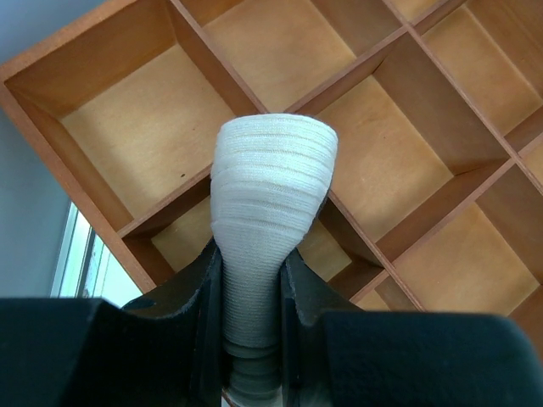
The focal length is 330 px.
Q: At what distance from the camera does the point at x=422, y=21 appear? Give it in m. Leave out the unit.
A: 0.168
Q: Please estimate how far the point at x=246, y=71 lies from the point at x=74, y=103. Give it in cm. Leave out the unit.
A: 9.6
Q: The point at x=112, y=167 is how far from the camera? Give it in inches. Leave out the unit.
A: 7.2
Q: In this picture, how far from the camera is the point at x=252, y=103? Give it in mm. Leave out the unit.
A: 149
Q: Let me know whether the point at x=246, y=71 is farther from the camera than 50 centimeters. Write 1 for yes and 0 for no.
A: 0
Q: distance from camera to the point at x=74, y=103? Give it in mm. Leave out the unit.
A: 177
